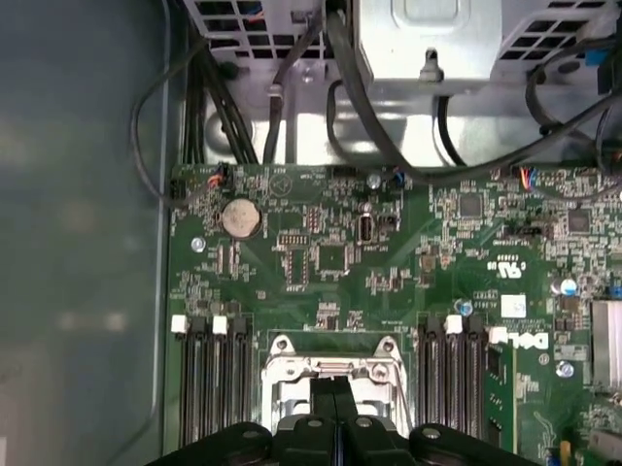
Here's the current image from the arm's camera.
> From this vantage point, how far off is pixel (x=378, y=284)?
Maybe 21cm.
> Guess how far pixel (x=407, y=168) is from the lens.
That's 18cm.
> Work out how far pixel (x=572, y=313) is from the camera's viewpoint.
Pixel (x=572, y=313) sits about 20cm away.
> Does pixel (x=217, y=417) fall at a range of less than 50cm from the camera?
Yes.
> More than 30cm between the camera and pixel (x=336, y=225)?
No.
